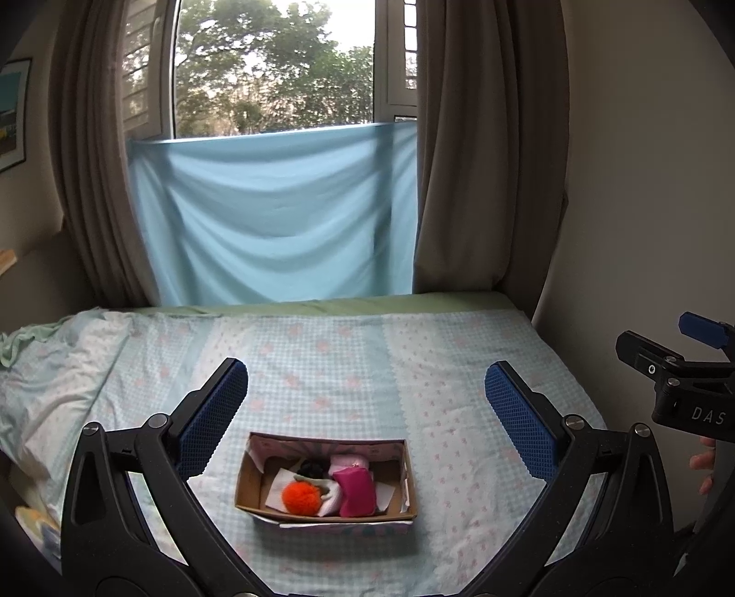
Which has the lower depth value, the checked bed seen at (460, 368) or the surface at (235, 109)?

checked bed seen at (460, 368)

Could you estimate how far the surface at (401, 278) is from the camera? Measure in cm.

126.5

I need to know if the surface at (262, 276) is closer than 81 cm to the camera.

nope

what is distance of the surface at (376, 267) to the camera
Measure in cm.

126.1

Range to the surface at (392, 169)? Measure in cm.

105.1

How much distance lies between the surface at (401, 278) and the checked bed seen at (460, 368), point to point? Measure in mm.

584

